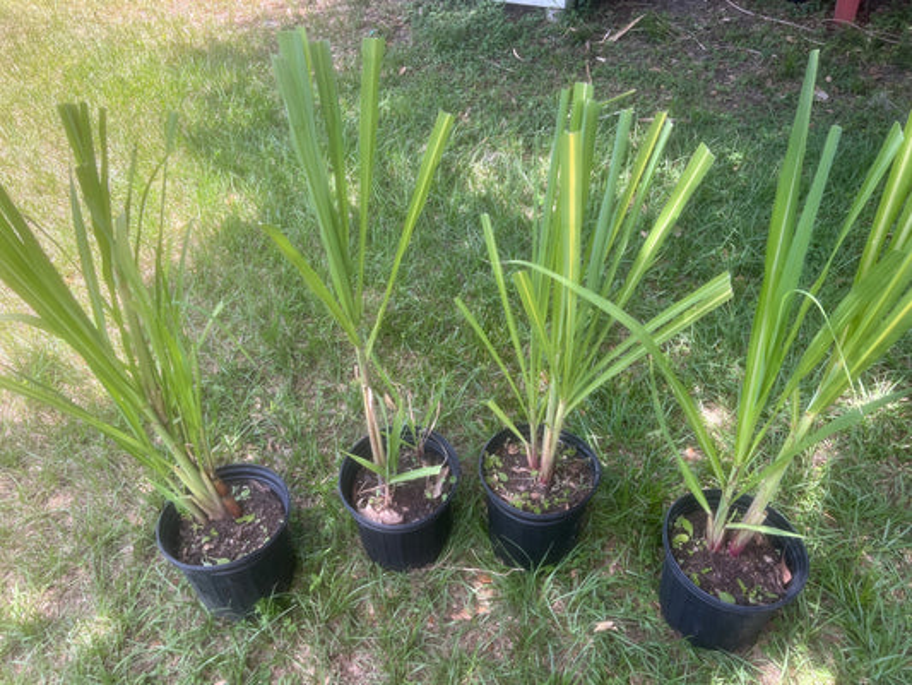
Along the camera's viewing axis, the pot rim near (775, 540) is 996 millimeters out.
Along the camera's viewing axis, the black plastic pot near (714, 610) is 942 millimeters out.
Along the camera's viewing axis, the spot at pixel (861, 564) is 1073 millimeters out.
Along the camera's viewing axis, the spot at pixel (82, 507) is 1180 millimeters out.
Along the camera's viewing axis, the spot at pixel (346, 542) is 1124 millimeters out.
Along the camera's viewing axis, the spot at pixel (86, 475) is 1217 millimeters out.
